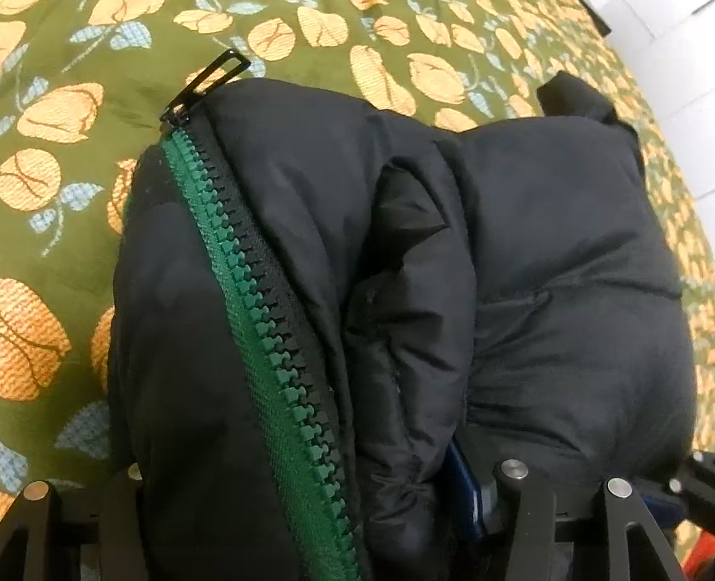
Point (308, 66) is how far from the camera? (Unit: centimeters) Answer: Depth: 16.1 cm.
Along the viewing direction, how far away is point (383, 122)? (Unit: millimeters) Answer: About 119 mm.
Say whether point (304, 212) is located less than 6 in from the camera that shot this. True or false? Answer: true
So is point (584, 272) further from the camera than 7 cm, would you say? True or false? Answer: true
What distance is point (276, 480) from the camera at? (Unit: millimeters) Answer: Roughly 65 mm from the viewpoint.
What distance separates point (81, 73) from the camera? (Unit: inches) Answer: I'd say 4.4 in.
